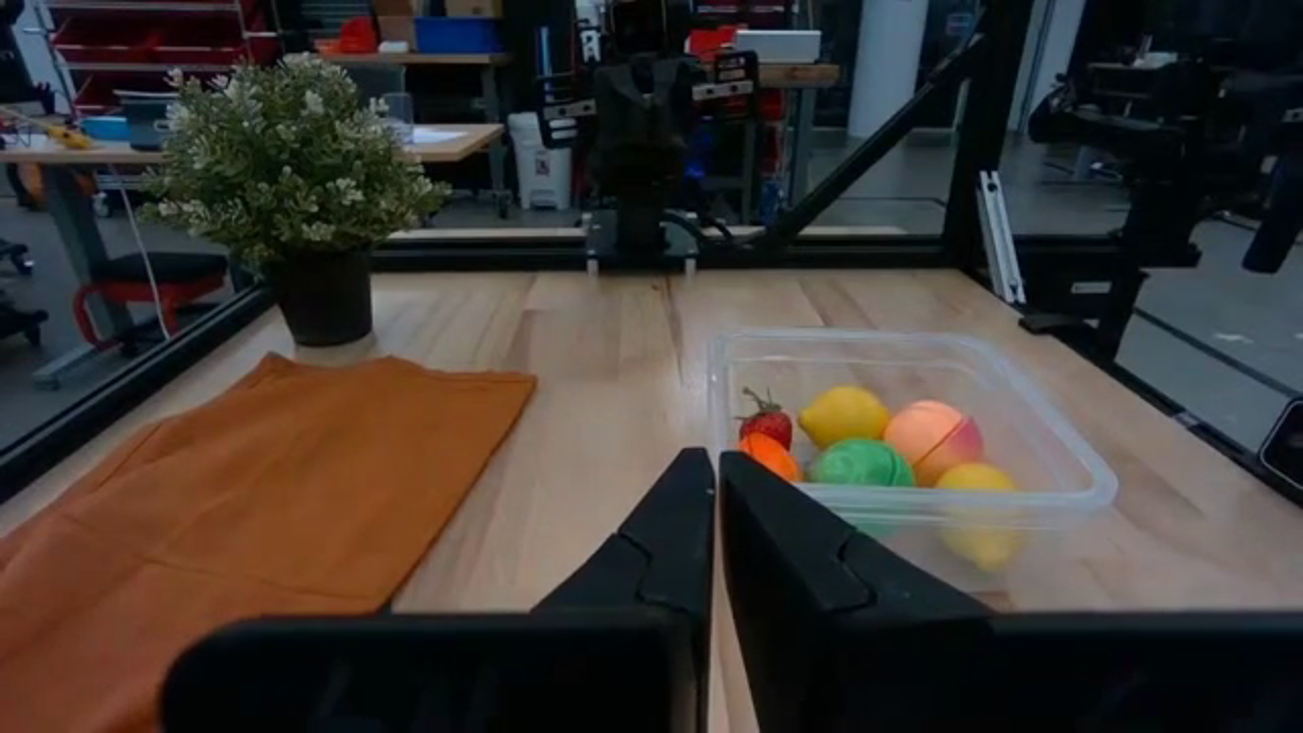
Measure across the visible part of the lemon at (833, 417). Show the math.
Actual size ≈ 5.1 cm
Opposite edges: (799, 424), (887, 407)
Apparent size = √((887 - 799)² + (424 - 407)²) = 90 px
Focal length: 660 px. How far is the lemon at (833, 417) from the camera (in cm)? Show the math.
Depth = focal length × actual size / apparent size = 660 × 5.1 / 90 = 37.4 cm
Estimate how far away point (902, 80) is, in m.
4.592
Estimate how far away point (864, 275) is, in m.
0.733
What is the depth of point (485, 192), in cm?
441.8
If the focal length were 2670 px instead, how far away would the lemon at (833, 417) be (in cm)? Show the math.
Depth = focal length × actual size / apparent size = 2670 × 5.1 / 90 = 151.3 cm
